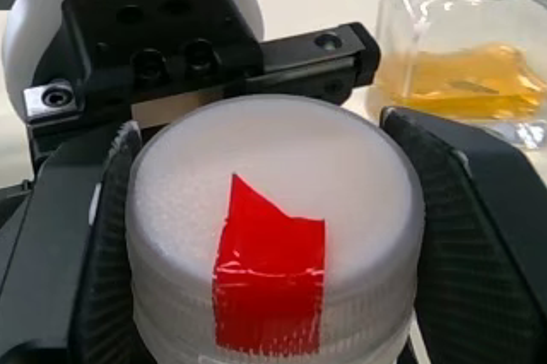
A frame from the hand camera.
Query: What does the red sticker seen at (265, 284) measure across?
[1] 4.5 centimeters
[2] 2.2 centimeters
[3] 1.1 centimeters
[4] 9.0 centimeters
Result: [3] 1.1 centimeters
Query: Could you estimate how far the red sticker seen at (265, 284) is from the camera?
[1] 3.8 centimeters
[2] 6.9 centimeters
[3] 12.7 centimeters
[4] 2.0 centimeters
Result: [2] 6.9 centimeters
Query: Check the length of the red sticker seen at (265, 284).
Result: 1.7 centimeters
